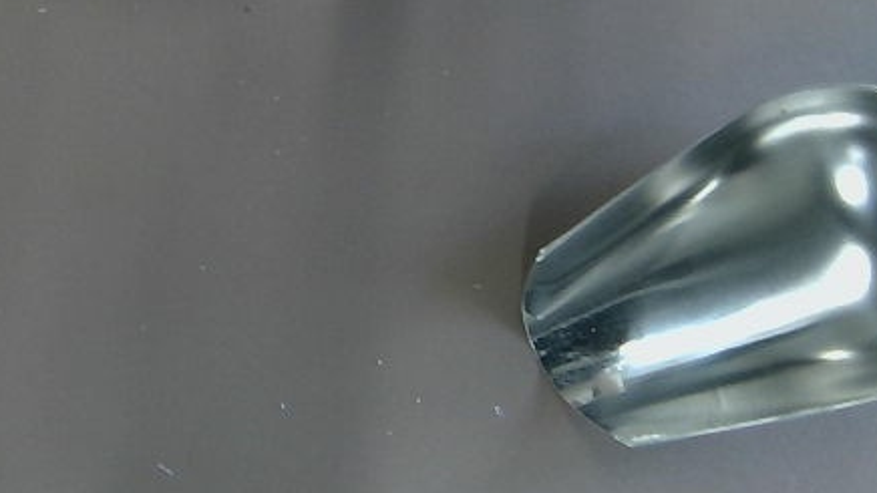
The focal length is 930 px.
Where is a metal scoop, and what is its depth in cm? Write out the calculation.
Position in the image: (781, 274)
Edge pixels: (727, 124), (784, 417)
Size in the image = √((784 − 727)² + (417 − 124)²) = 298 px
Real size ≈ 9.5 cm
Depth = focal length × real size / size in the image = 930 × 9.5 / 298 = 29.6 cm
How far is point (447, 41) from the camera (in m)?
0.343
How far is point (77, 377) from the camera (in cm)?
33.7
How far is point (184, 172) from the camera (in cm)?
34.3
